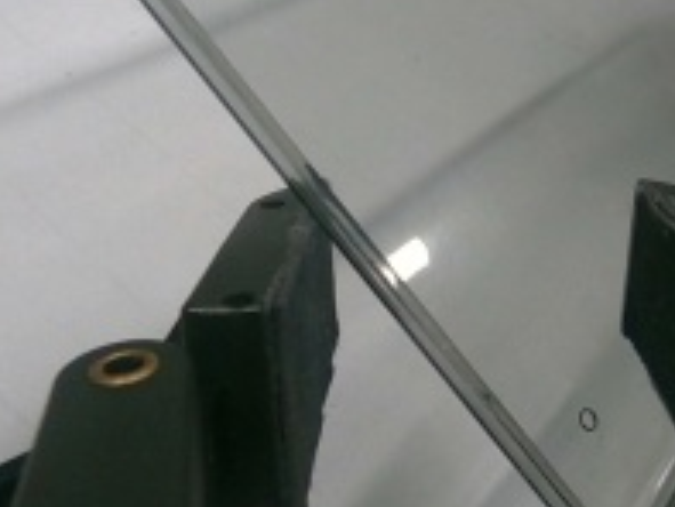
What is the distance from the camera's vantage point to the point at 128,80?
7.61 inches

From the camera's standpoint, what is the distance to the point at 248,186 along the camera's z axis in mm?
177

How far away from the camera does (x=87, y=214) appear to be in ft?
0.54

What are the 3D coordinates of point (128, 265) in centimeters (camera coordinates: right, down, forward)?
(-4.1, 0.3, 15.8)

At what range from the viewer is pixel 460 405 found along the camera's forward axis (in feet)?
0.48

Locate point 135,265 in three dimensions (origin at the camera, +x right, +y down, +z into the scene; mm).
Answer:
(-40, 3, 158)

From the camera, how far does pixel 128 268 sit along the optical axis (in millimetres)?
157

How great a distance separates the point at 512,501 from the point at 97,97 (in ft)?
0.43

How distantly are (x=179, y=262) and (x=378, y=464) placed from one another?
0.194 feet

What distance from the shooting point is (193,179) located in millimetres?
176

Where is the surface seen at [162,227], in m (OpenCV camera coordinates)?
(-0.036, -0.005, 0.165)

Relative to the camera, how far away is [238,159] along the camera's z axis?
0.18 meters

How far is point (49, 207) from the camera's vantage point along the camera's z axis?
0.537 ft

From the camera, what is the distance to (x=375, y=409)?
0.14 meters
